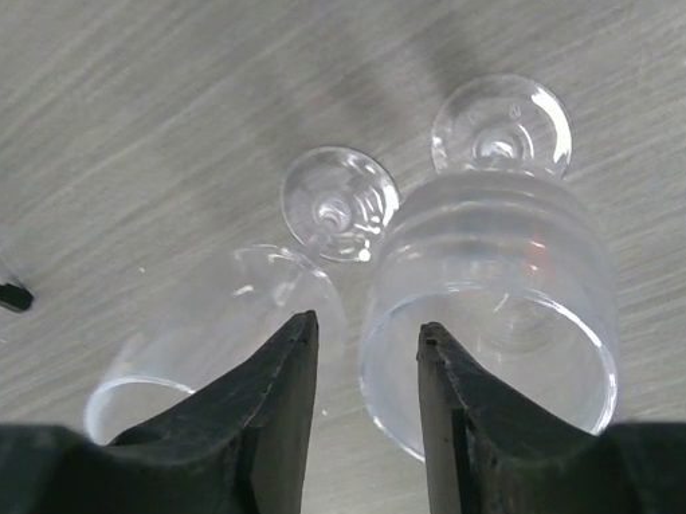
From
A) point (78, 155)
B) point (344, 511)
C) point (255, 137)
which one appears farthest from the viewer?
point (344, 511)

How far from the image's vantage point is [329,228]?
32.9 cm

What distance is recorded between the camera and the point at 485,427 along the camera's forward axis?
0.241 feet

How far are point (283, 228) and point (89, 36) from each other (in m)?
0.143

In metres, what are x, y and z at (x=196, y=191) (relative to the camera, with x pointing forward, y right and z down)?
(0.341, -0.084, -0.038)

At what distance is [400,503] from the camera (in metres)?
0.426

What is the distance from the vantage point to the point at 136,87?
319 mm

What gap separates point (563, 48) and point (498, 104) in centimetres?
3.7

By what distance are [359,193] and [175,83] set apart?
11.3 cm

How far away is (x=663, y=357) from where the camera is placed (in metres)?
0.314

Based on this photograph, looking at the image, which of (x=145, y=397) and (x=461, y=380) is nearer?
(x=461, y=380)

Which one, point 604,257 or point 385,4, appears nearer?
point 385,4

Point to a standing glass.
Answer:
(502, 295)

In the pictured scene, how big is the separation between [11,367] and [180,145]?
0.848ft

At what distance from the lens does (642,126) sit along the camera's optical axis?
10.27 inches

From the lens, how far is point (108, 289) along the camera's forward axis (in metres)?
0.396

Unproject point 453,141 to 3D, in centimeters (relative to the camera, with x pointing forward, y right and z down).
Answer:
(28.6, 5.5, -5.8)

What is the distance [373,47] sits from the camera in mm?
276
